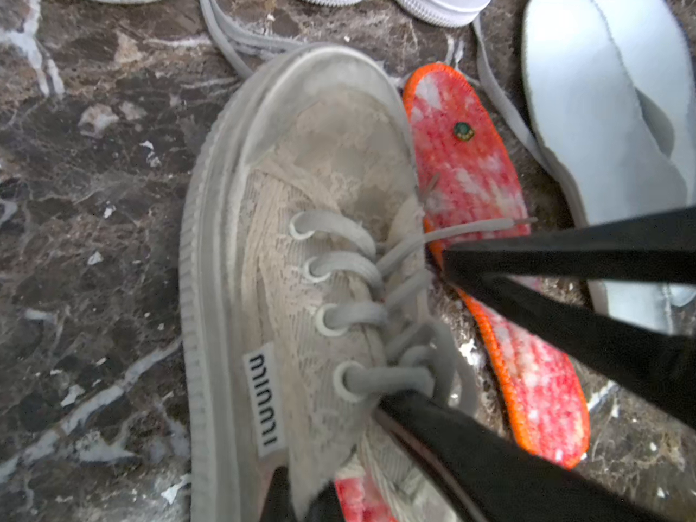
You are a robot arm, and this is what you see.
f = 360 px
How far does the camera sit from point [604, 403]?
26.2 centimetres
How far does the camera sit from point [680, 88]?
31.9 centimetres
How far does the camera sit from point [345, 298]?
9.5 centimetres
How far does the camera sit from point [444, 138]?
22.9 centimetres
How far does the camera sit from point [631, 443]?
26.6 centimetres
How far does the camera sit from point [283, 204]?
10.7 centimetres
